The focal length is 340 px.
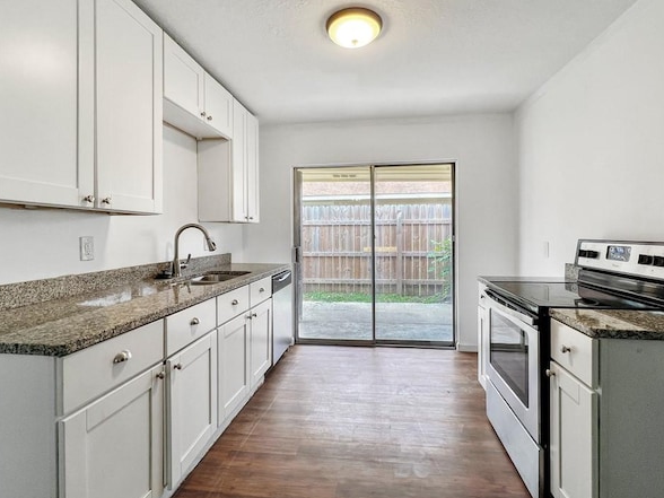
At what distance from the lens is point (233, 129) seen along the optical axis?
2.86 m

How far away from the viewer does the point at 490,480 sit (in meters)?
1.66

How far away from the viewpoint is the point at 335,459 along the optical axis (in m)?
1.84

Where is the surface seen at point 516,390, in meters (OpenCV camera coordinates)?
(0.93, 0.71, 1.70)

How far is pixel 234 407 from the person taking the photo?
84.4 inches

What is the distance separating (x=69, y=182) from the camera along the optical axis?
1.40 meters

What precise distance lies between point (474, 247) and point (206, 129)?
2.70 meters

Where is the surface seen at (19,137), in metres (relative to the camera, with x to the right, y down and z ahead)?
(-1.09, -0.39, 1.21)

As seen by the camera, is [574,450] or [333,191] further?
[333,191]

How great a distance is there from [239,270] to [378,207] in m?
1.62

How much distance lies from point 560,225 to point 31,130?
3095 millimetres

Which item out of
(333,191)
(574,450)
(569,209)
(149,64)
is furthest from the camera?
(333,191)

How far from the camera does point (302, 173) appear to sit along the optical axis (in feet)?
12.5

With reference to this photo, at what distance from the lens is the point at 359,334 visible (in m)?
3.75

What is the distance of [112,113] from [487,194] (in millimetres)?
3165

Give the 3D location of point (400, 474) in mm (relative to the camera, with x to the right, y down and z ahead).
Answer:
(343, 1128, 1711)

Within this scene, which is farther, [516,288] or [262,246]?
[262,246]

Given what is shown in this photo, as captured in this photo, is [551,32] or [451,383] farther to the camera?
[451,383]

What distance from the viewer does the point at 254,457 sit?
1.86 metres

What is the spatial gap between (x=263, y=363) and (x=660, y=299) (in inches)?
94.4

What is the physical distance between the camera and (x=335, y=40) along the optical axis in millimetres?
1930

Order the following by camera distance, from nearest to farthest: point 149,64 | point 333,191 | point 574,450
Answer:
1. point 574,450
2. point 149,64
3. point 333,191

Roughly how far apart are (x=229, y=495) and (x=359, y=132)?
10.4 ft
